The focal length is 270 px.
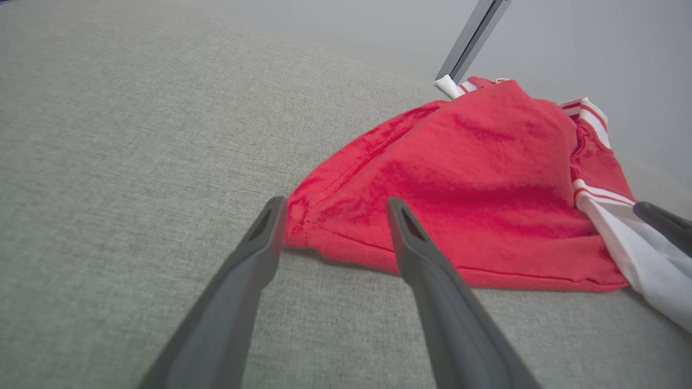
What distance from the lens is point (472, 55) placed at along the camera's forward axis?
0.630 meters

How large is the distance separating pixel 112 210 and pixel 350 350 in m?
0.121

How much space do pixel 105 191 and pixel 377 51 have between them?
0.627 meters

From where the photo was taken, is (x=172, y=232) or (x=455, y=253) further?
(x=455, y=253)

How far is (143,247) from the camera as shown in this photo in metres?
0.110

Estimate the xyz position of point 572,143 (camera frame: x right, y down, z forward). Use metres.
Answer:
(0.178, -0.033, 0.205)

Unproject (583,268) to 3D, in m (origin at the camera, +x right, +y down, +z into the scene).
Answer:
(0.152, 0.054, 0.165)

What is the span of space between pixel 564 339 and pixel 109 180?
249 millimetres

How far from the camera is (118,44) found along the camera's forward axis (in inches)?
8.13

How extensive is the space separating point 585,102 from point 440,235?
195 mm

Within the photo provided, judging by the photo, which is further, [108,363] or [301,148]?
[301,148]

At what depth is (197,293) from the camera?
105 millimetres

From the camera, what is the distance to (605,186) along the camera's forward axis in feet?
0.669

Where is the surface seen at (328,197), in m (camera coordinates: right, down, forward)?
(-0.009, 0.006, 0.140)

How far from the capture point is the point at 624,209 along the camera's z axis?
0.190m

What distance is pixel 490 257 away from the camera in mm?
156

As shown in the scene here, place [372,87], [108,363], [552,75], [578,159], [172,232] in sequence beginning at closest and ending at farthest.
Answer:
[108,363] < [172,232] < [578,159] < [372,87] < [552,75]

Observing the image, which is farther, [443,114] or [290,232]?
[443,114]

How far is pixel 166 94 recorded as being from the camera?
0.579 feet

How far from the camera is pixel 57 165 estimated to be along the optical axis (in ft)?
0.399

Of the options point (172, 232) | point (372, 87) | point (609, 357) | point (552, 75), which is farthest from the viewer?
point (552, 75)

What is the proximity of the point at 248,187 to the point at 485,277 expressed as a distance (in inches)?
5.49
